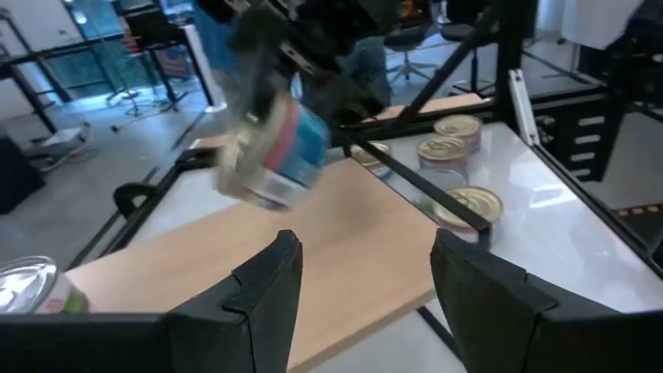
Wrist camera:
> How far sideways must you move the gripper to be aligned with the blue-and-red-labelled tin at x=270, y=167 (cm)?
Left: 4.8 centimetres.
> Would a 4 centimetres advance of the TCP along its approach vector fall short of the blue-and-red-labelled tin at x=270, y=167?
Yes.
